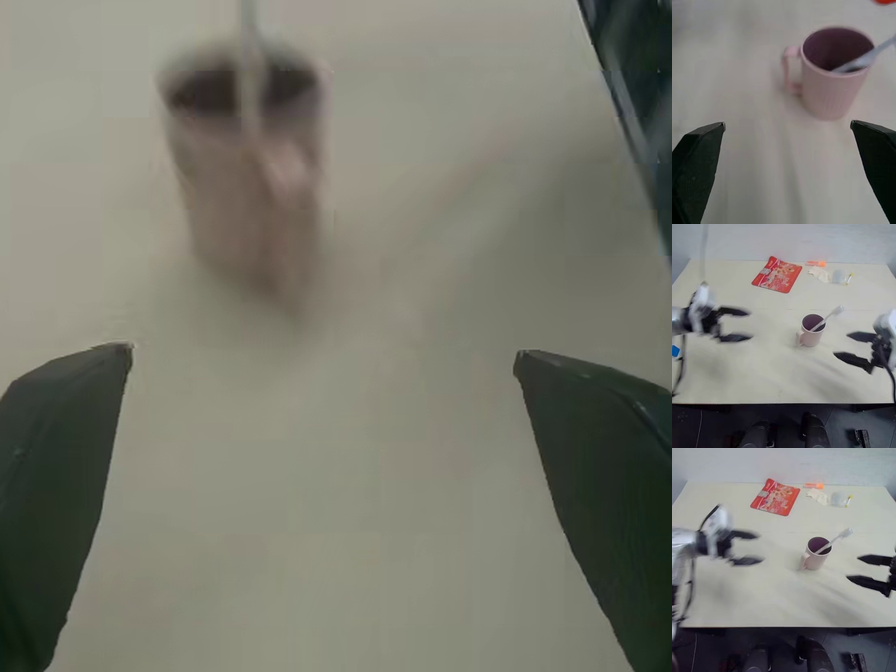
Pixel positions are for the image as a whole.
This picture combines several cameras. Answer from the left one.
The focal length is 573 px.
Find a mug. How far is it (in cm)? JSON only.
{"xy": [245, 166], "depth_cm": 26.8}
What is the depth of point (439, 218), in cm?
33.4
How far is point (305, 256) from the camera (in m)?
0.31
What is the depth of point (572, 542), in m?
0.08
